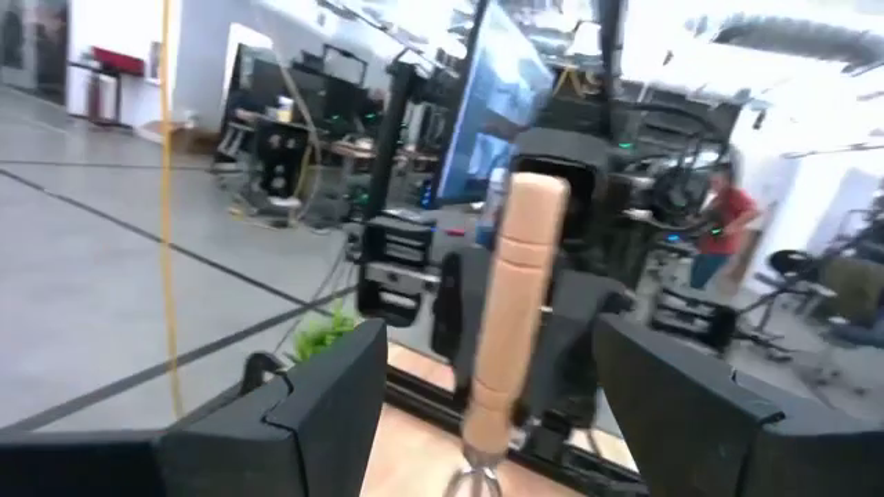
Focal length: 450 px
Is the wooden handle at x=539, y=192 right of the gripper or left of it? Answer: right
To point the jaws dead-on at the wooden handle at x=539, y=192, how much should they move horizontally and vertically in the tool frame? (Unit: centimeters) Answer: right: 1.7 centimeters and up: 2.8 centimeters
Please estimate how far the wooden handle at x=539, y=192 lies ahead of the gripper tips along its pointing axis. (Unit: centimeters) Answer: approx. 3.0 centimeters
